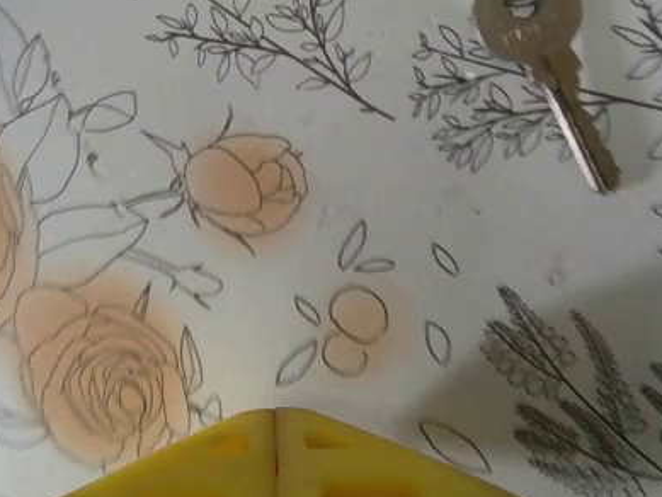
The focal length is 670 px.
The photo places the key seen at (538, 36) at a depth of 9.4 centimetres.
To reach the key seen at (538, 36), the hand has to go right.
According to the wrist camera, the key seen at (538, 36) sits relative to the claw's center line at 5.2 centimetres up.
